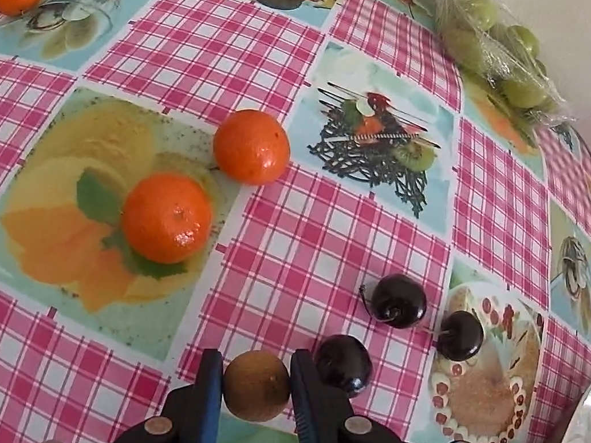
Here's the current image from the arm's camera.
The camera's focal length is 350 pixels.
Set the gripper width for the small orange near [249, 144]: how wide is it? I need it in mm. 35 mm
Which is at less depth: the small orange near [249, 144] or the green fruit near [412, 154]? The small orange
